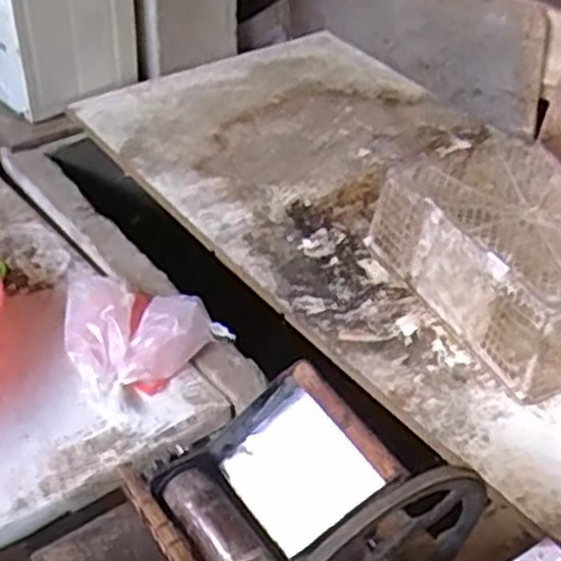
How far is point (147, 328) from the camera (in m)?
1.284
